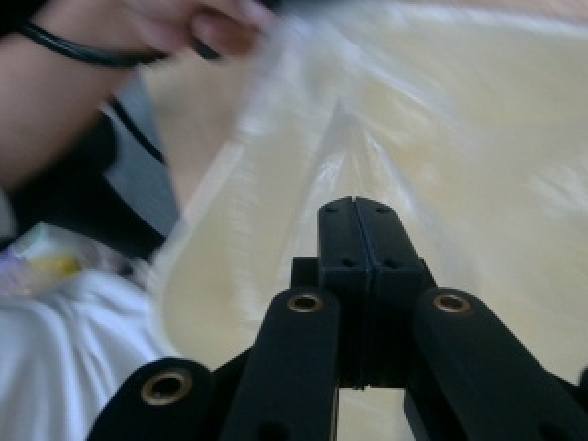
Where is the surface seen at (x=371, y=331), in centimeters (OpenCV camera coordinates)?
(1.5, 2.2, 8.4)

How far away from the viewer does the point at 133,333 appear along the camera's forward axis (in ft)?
1.201

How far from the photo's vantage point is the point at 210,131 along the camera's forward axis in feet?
1.323

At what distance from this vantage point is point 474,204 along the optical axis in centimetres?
26.6

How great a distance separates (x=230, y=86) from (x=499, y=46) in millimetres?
238

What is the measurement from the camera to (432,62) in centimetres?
30.0

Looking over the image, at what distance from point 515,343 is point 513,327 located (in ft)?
0.646

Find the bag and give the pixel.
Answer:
(357, 147)

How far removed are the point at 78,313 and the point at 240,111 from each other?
23.0 cm

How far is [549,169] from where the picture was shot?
25.4cm

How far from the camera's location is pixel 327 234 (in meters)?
0.097

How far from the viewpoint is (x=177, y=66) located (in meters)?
0.466

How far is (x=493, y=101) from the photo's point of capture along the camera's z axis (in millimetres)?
282

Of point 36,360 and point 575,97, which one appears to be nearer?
point 575,97

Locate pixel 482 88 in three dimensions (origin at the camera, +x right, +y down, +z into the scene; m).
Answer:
(0.128, -0.091, 0.287)

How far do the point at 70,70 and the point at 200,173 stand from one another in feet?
0.433

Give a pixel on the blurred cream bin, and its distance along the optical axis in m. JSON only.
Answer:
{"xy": [585, 176], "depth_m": 0.242}

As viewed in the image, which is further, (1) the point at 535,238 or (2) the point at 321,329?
(1) the point at 535,238

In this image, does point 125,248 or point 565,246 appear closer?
point 565,246
